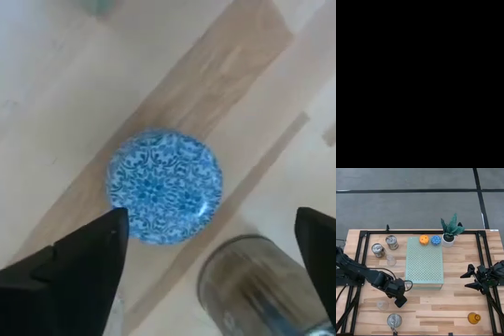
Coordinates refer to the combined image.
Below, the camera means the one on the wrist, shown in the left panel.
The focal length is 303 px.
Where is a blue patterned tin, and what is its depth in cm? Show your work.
Position in the image: (164, 187)
Edges: (136, 135), (195, 234)
Apparent span = sqrt((195 - 136)^2 + (234 - 135)^2) = 115 px
Physical span ≈ 6.6 cm
Distance = focal length * physical span / apparent span = 303 * 6.6 / 115 = 17.4 cm
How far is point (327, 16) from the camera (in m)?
0.219
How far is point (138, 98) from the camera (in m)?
0.186
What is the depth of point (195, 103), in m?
0.200
